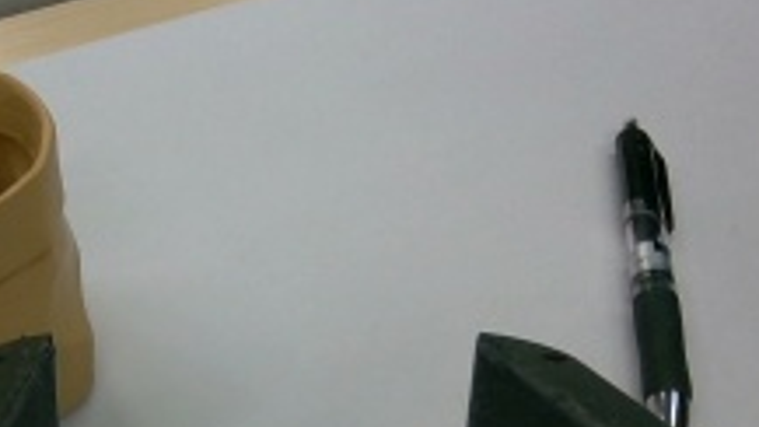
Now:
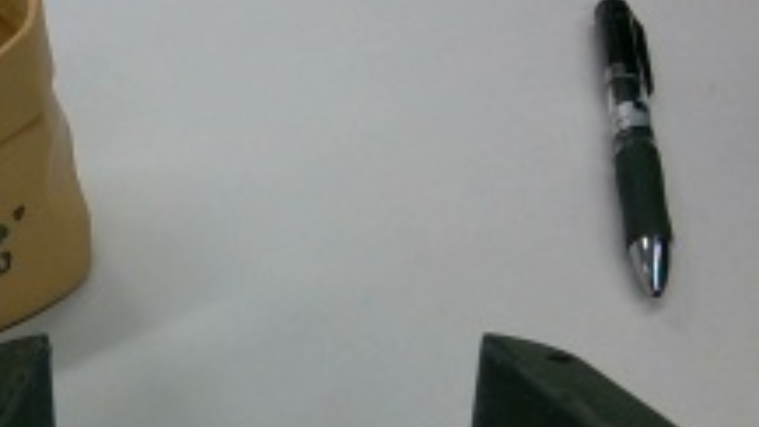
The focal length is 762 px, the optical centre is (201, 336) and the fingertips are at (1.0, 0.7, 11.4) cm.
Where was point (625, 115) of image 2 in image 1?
[644, 255]
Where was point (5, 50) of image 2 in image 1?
[14, 190]
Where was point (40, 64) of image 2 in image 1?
[49, 201]
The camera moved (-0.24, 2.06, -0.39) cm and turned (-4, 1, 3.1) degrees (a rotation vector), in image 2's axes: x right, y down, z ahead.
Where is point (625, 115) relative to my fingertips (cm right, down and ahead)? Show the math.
Match in image 1: (644, 255)
Lens distortion: small
With the camera's turn undone = (644, 255) rotated by (4, -1, -3.1) degrees = (625, 178)
Shift in y = 178 − 115 = 63 px
Pixels from centre = 178 − 336 = -158 px
Depth = (focal length × move down − pixels from centre × move ahead) / shift = (762 × 2.06 − (-158) × (-0.39)) / 63 = (1569.72 − 61.62) / 63 = 1508.1 / 63 = 23.9 cm
Right of the camera ≈ 13.4 cm
Down from the camera ≈ -7.0 cm
From the fingertips = (right, down, depth) − fingertips = (13.4, -7.0, 23.9) − (1.0, 0.7, 11.4) = (12.4, -7.7, 12.5) cm
Between the fingers? no
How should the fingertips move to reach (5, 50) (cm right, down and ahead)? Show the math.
Match in image 1: (14, 190)
Lens distortion: small
With the camera's turn undone = (14, 190) rotated by (4, -1, -3.1) degrees = (-12, 144)
Shift in y = 144 − 50 = 94 px
Pixels from centre = 144 − 336 = -192 px
Depth = (focal length × move down − pixels from centre × move ahead) / shift = (762 × 2.06 − (-192) × (-0.39)) / 94 = (1569.72 − 74.88) / 94 = 1494.84 / 94 = 15.9 cm
Right of the camera = (x − centre x) × depth / focal length = (5 − 201) × 15.9 / 762 = -4.1 cm
Down from the camera = (y − centre y) × depth / focal length = (50 − 336) × 15.9 / 762 = -6.0 cm
From the fingertips = (right, down, depth) − fingertips = (-4.1, -6.0, 15.9) − (1.0, 0.7, 11.4) = (-5.1, -6.7, 4.5) cm
Between the fingers? no
